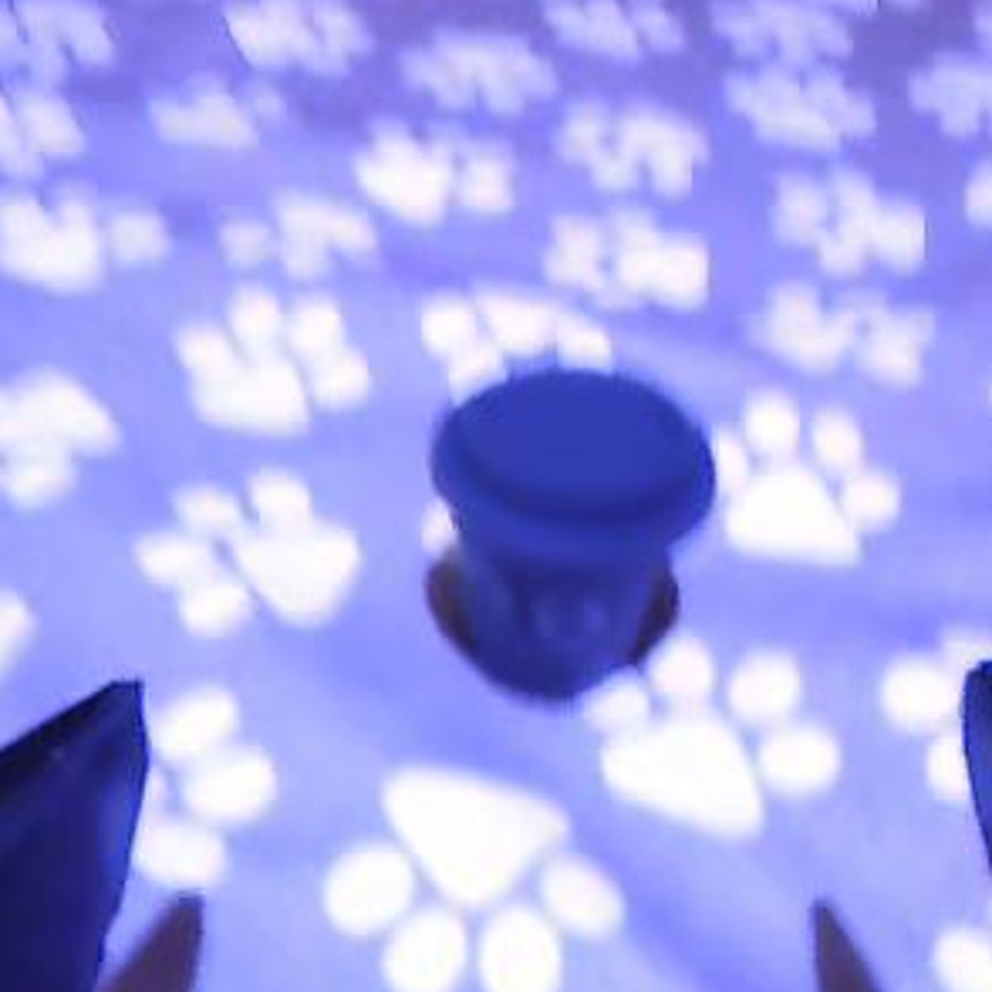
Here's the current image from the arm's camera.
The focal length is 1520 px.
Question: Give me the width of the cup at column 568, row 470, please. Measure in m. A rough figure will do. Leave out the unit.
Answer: 0.03

